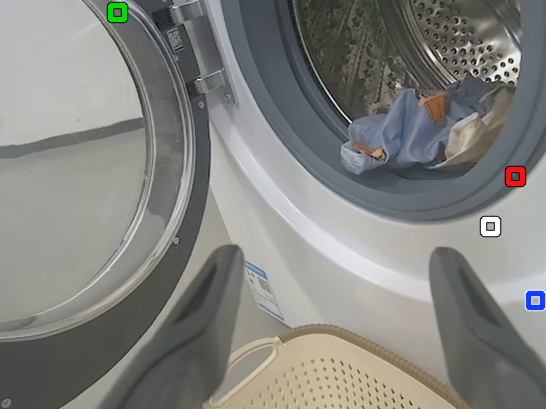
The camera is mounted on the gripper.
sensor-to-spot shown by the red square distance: 30.3 centimetres
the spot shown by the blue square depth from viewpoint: 32.1 centimetres
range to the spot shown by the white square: 34.4 centimetres
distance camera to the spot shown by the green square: 41.9 centimetres
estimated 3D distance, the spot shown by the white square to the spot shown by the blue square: 6.1 centimetres
